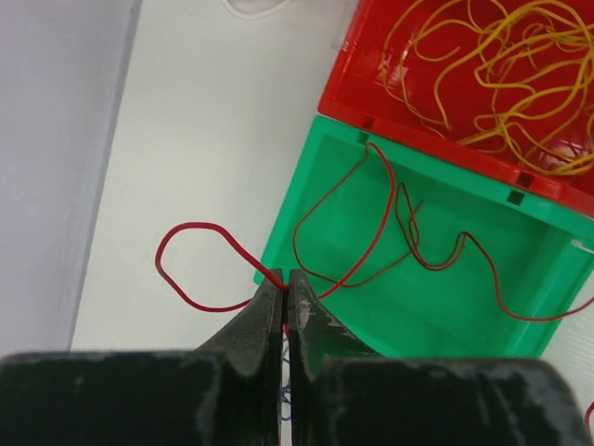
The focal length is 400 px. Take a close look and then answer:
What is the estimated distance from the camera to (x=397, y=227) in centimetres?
30.7

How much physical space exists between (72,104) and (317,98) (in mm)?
264

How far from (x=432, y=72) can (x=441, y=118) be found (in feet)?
0.11

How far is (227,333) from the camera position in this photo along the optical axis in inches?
3.40

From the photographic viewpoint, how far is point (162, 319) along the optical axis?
425 millimetres

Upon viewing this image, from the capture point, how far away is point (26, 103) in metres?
0.37

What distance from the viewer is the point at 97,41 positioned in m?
0.41

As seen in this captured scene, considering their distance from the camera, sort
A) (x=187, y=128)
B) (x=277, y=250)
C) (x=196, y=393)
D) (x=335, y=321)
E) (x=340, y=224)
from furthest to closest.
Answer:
(x=187, y=128)
(x=340, y=224)
(x=277, y=250)
(x=335, y=321)
(x=196, y=393)

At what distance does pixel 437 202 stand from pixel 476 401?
0.28 metres

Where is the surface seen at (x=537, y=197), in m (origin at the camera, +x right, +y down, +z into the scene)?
(0.121, -0.013, 0.201)

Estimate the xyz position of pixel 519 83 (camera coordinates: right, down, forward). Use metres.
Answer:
(0.133, -0.084, 0.240)

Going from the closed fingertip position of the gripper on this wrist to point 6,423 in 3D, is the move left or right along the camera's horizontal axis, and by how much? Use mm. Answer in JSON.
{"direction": "left", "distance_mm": 18}

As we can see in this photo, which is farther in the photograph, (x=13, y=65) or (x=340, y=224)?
(x=13, y=65)

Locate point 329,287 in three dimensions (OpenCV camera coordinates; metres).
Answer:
(0.026, 0.053, 0.330)

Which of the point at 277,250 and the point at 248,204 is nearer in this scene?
the point at 277,250

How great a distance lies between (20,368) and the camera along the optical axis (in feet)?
0.11

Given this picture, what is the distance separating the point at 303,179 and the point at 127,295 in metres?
0.29

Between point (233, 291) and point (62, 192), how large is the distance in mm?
230

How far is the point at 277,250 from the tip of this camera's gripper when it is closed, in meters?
0.12

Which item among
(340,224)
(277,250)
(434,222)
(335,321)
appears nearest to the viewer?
(335,321)

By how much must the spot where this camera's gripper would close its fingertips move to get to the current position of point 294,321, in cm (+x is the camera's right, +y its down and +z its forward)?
(0.3, 0.4, -5.7)

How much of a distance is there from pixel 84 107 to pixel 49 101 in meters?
0.04

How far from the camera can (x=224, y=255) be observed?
15.16 inches

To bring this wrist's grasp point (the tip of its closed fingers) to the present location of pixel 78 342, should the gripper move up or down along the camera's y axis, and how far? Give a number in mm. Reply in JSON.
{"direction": "down", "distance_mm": 128}

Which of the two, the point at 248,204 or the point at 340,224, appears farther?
the point at 248,204

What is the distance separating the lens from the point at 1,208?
386mm

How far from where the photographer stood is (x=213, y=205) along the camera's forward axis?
38.7 centimetres
